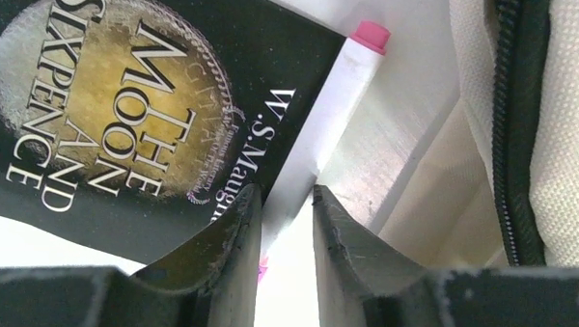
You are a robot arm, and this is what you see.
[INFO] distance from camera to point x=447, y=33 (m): 0.127
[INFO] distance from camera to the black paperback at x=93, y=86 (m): 0.131
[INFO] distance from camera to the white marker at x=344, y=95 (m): 0.134
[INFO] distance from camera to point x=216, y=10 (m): 0.123
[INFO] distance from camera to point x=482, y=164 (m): 0.146
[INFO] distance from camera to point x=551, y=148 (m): 0.077
